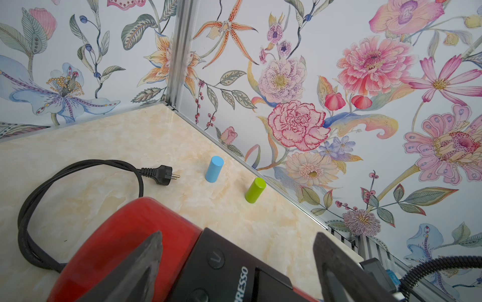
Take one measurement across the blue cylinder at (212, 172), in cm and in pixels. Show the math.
True size ≈ 6.2 cm
Edge pixels: (209, 182), (219, 156)
Size in the image = √((219 − 209)² + (182 − 156)²) = 28 px
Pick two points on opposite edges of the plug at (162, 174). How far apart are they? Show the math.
True size ≈ 7.8 cm
Edge pixels: (139, 171), (178, 177)
Size in the image = √((178 − 139)² + (177 − 171)²) = 39 px
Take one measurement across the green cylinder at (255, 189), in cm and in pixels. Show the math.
True size ≈ 6.4 cm
Edge pixels: (247, 201), (263, 179)
Size in the image = √((263 − 247)² + (201 − 179)²) = 27 px
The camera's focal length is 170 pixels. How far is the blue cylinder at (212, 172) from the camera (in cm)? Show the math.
Distance from the camera = focal length × true size / size in the image = 170 × 6.2 / 28 = 37.6 cm
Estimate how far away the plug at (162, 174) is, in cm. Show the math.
Distance from the camera = focal length × true size / size in the image = 170 × 7.8 / 39 = 34.0 cm
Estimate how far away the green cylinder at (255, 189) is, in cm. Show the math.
Distance from the camera = focal length × true size / size in the image = 170 × 6.4 / 27 = 40.3 cm
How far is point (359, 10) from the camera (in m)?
0.328
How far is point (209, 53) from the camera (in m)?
0.508
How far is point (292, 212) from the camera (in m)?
0.439
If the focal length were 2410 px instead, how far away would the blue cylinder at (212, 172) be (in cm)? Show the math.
Distance from the camera = focal length × true size / size in the image = 2410 × 6.2 / 28 = 533.6 cm
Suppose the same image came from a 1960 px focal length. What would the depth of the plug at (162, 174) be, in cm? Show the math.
Distance from the camera = focal length × true size / size in the image = 1960 × 7.8 / 39 = 392.0 cm
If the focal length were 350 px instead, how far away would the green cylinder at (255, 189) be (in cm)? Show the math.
Distance from the camera = focal length × true size / size in the image = 350 × 6.4 / 27 = 83.0 cm
